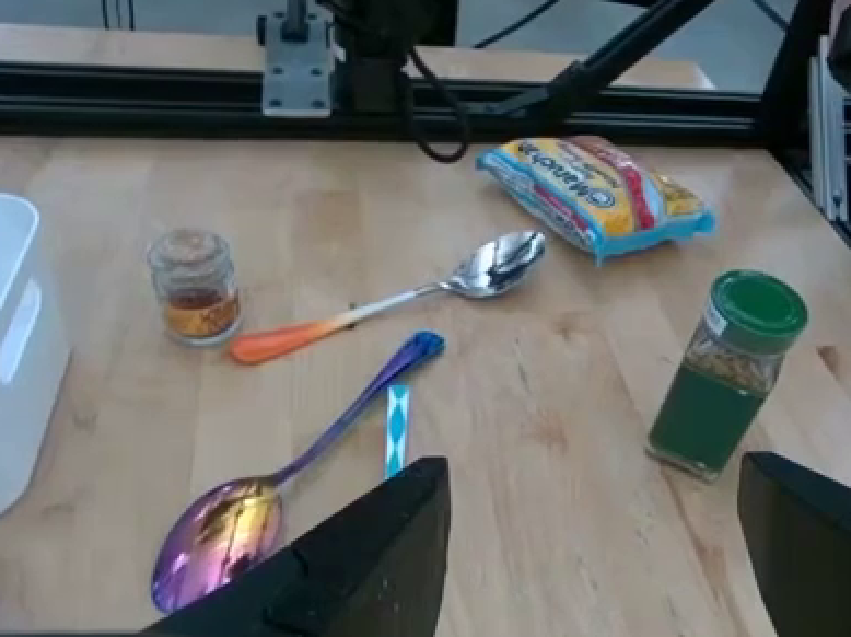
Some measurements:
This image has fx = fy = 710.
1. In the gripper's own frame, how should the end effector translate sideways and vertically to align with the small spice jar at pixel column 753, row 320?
Move 0.089 m right and 0.037 m down.
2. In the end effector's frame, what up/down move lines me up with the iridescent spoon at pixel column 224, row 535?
The gripper should go 0.121 m down.
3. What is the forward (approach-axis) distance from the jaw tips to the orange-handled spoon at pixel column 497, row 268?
About 0.341 m, forward only.
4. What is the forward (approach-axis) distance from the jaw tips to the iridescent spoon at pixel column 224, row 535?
About 0.161 m, forward only.
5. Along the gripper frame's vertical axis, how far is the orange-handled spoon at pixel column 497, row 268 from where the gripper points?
Move the gripper 0.047 m down.
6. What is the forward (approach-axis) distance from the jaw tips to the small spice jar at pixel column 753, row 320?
About 0.198 m, forward only.
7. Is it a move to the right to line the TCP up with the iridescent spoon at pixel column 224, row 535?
no
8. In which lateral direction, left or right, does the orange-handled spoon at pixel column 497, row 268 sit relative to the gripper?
Left, no doubt.
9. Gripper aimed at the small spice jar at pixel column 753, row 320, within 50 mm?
no
